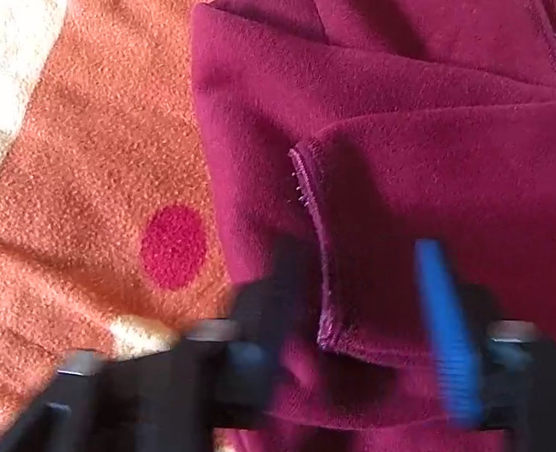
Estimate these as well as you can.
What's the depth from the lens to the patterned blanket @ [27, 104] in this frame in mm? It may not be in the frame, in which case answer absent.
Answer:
Roughly 187 mm
